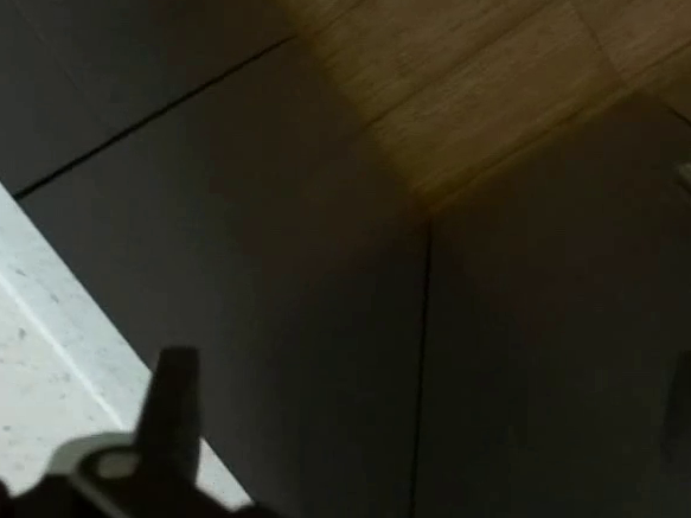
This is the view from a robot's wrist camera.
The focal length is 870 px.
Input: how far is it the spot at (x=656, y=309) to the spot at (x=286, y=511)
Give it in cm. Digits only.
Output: 30.0
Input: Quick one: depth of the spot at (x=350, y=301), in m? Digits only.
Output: 0.665
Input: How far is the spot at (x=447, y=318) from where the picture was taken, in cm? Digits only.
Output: 80.2
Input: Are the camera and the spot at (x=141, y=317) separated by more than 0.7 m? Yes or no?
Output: No.
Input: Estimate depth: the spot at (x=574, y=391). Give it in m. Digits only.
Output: 0.545
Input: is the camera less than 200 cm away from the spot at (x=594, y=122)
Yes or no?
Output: Yes.
